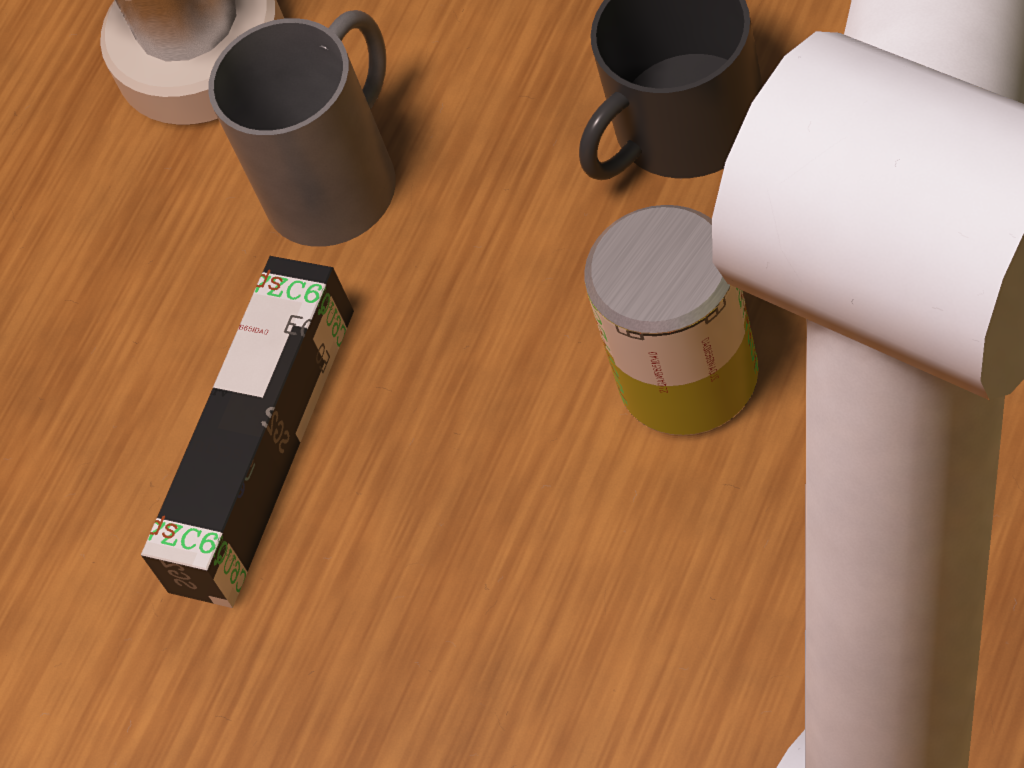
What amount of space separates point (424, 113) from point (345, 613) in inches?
12.36

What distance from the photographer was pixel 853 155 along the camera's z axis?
2.298 ft

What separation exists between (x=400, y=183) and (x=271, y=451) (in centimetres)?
19.4

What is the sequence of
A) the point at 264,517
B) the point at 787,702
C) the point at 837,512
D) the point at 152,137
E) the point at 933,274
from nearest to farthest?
the point at 933,274 → the point at 837,512 → the point at 787,702 → the point at 264,517 → the point at 152,137

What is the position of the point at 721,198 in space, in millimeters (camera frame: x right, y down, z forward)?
(60, -53, 721)

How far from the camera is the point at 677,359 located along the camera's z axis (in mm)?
1222

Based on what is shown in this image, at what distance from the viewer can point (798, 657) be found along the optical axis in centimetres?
121.7

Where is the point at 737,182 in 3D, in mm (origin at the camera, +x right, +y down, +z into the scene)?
(64, -58, 716)

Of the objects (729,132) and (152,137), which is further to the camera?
(152,137)

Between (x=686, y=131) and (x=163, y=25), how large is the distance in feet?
1.009

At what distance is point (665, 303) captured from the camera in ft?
3.949

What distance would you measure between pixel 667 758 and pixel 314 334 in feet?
0.982

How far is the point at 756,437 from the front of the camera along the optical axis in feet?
4.209

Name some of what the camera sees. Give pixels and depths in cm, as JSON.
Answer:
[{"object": "box", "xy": [249, 432], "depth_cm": 129.0}]

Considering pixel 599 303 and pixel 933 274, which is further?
pixel 599 303

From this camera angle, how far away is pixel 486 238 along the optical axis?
1379mm

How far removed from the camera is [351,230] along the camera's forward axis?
139.0 cm

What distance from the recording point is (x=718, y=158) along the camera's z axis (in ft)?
4.468
